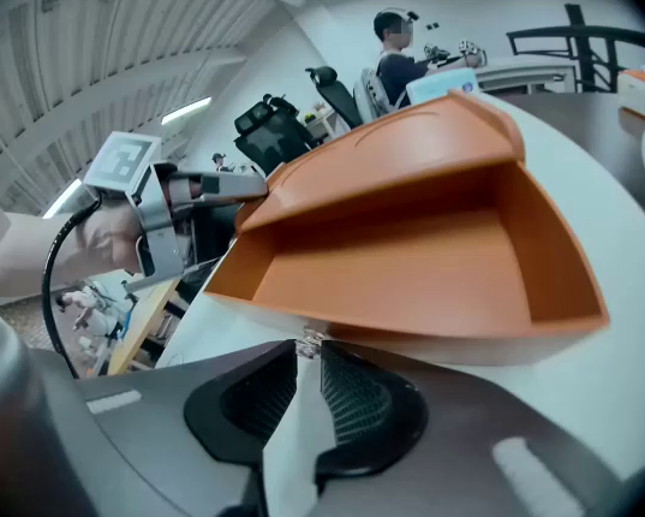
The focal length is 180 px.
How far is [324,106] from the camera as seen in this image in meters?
2.93

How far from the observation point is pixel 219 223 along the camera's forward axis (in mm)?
193

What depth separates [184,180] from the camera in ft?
0.48

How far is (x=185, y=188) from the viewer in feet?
0.48

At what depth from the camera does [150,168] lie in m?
0.12

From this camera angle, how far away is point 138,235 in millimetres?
124

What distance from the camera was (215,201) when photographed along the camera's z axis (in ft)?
0.55

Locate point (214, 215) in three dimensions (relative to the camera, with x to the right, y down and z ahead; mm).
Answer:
(-125, -50, 186)

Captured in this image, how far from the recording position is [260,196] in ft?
0.67

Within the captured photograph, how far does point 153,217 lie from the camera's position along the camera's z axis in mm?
123

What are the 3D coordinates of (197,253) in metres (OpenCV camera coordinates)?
(-0.140, -0.006, 0.177)

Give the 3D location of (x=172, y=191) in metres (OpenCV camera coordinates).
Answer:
(-0.148, -0.066, 0.139)
